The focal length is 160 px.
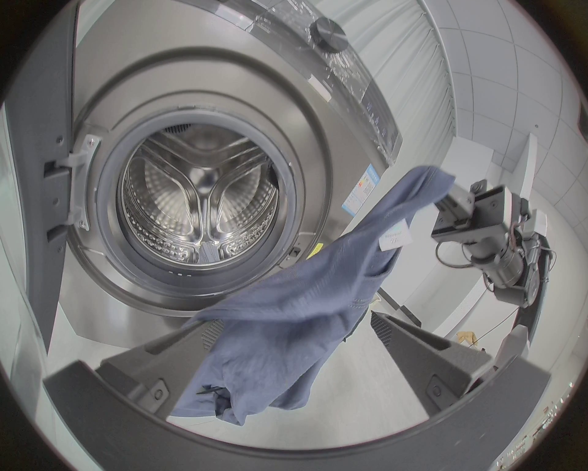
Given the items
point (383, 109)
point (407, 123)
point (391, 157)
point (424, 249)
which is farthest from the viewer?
point (424, 249)

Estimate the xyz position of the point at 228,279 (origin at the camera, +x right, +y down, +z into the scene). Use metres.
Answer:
(-0.137, 0.093, 0.311)

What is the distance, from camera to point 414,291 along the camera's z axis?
6.149 feet

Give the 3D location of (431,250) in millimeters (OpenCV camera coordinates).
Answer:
(1948, 215, 1805)

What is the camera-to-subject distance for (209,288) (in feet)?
0.939

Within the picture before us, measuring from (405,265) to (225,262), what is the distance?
2.477 metres

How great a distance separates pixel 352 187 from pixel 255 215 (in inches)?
14.62

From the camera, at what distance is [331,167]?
0.863 feet

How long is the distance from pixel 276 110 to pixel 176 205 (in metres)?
0.422

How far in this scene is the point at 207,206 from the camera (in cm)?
46.9

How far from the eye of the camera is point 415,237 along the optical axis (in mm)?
1980

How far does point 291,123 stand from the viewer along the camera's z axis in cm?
19.7

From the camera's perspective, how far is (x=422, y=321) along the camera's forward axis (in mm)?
1738

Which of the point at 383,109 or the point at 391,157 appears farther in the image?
the point at 391,157

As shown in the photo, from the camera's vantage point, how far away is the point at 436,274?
175.4cm

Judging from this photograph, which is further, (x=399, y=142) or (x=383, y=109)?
(x=399, y=142)

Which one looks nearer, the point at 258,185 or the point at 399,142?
the point at 399,142

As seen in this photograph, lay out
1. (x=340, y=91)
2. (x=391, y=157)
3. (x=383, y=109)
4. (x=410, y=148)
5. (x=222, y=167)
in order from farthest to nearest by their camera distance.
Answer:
1. (x=410, y=148)
2. (x=222, y=167)
3. (x=391, y=157)
4. (x=383, y=109)
5. (x=340, y=91)

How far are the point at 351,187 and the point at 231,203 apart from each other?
1.250 feet

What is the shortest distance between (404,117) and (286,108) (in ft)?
4.797

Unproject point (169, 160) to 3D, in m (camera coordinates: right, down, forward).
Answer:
(-0.345, -0.207, 0.345)

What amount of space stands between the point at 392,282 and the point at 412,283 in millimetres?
305

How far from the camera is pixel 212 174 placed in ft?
1.387
